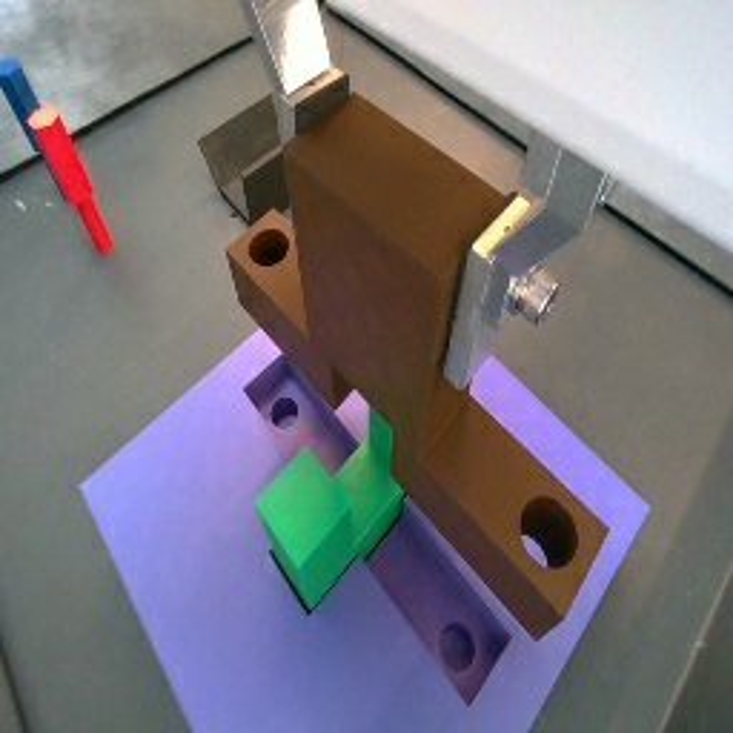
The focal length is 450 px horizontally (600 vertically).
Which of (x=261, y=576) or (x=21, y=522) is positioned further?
(x=21, y=522)

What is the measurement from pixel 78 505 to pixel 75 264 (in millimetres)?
188

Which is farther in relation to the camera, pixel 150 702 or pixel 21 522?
pixel 21 522

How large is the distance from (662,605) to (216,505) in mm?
273

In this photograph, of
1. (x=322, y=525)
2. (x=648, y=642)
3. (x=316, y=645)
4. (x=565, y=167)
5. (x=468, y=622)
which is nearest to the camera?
(x=565, y=167)

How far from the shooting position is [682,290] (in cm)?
38.6

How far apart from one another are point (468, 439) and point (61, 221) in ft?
1.44

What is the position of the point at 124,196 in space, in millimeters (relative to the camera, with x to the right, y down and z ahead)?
(-236, -132, 450)

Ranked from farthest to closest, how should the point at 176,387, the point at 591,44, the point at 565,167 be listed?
the point at 176,387 → the point at 565,167 → the point at 591,44

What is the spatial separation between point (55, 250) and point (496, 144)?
0.45 metres

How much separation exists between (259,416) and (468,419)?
13.7 centimetres

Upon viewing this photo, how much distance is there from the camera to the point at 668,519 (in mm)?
298

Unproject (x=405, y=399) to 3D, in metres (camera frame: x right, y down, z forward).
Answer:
(0.017, 0.008, 0.162)

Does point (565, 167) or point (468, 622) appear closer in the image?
point (565, 167)

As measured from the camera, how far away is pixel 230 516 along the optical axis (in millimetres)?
246

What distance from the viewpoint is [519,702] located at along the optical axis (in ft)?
0.68

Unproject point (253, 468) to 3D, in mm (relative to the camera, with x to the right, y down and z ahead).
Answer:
(-60, 43, 259)

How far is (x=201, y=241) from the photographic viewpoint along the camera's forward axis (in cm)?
41.9

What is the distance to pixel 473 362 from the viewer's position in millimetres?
137

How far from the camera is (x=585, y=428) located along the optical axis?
0.33 meters

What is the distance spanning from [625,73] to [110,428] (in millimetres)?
357

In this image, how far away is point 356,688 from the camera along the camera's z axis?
20.9 cm

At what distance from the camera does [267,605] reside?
0.740 feet
